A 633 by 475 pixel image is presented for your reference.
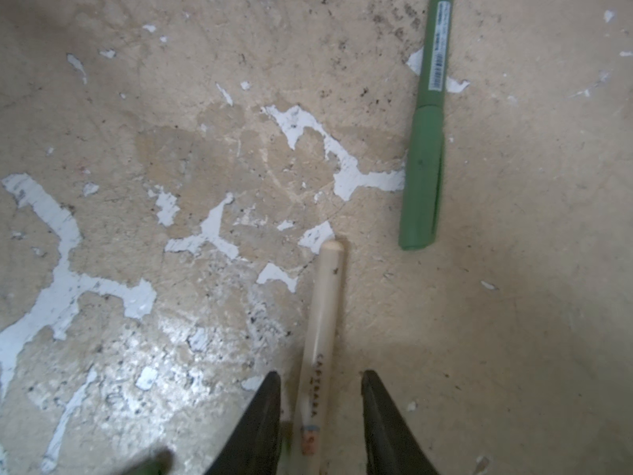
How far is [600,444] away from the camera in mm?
118

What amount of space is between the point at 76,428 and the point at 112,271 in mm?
53

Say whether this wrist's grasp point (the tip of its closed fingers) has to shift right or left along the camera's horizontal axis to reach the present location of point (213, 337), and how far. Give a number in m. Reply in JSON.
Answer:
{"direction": "left", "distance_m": 0.040}

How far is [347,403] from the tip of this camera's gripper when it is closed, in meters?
0.02

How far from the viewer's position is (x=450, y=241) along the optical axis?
120 millimetres

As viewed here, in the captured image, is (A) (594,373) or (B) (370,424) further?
(A) (594,373)

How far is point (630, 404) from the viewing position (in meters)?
0.12

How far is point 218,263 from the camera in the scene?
0.354 feet

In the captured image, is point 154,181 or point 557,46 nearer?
point 154,181

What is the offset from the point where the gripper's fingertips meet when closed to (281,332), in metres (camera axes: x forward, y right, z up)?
(0.013, -0.014, 0.014)

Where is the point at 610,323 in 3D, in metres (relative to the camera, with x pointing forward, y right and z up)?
(0.124, 0.139, -0.038)

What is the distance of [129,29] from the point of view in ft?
0.37

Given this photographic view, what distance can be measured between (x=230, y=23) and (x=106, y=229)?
3.82 inches

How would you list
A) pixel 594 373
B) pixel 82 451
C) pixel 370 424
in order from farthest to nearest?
pixel 594 373 > pixel 82 451 > pixel 370 424

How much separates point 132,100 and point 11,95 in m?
0.04

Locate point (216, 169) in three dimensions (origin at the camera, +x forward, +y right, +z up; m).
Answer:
(0.112, -0.041, 0.026)

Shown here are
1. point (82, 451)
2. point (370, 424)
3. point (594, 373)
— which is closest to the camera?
point (370, 424)

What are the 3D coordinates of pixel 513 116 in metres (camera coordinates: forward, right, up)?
(0.130, 0.097, 0.056)

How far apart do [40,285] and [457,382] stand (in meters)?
0.17

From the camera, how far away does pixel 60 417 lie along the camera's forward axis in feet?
0.32

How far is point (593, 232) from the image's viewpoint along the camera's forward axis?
5.05 inches

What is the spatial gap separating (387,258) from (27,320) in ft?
0.45

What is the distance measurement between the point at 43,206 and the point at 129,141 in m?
0.04

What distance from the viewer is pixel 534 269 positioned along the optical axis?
0.12 meters

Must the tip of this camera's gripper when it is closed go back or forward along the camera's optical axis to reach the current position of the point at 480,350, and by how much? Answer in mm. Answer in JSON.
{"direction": "forward", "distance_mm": 21}

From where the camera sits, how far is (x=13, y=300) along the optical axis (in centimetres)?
9.9

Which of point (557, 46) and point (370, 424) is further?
point (557, 46)
